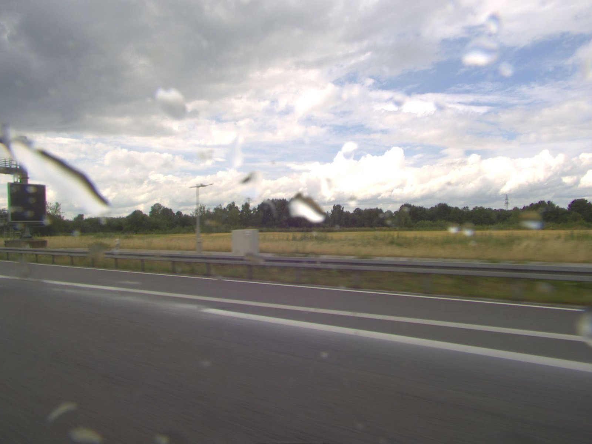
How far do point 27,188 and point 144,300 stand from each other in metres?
28.3

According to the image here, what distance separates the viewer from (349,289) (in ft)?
33.8

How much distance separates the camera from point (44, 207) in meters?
30.7

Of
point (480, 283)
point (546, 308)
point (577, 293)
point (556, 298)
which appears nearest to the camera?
point (546, 308)

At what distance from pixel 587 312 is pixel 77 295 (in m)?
11.3

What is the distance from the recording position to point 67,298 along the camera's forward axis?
28.3 ft

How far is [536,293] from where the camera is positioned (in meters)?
9.12

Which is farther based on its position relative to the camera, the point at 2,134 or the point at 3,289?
the point at 2,134

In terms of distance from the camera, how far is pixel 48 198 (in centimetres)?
3065

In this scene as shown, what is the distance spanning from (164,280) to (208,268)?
200 centimetres

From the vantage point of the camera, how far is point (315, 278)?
39.4 ft

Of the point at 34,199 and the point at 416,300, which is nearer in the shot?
the point at 416,300

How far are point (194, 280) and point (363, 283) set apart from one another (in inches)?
222

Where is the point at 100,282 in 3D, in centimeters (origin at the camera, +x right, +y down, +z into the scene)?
(-611, 183, 1129)

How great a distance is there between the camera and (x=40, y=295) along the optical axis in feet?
29.8

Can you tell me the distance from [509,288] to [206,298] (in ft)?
27.8

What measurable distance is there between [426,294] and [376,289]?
1402 millimetres

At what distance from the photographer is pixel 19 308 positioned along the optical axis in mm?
7450

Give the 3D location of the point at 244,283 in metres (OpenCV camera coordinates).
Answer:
(-1.60, 1.83, 11.10)

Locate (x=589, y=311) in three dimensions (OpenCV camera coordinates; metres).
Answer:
(5.74, 1.68, 7.11)

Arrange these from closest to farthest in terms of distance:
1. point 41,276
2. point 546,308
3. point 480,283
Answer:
point 546,308, point 480,283, point 41,276

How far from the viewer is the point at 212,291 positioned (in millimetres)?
9547
